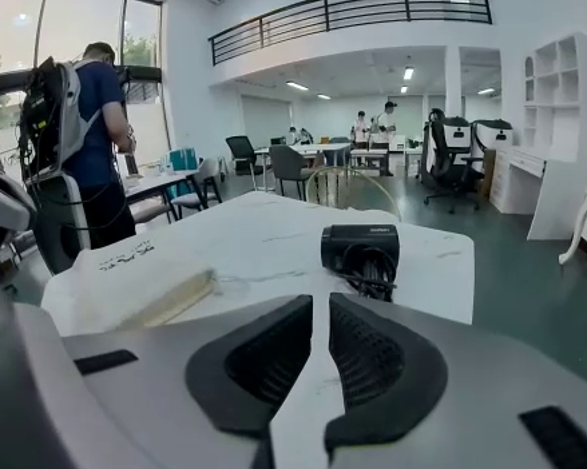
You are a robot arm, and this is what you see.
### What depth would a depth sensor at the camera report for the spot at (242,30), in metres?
About 3.27 m

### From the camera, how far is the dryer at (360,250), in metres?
About 0.28 m

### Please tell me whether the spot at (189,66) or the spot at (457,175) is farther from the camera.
The spot at (189,66)

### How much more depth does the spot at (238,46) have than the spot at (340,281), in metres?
About 3.23 m

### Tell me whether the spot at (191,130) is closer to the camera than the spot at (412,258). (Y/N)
N

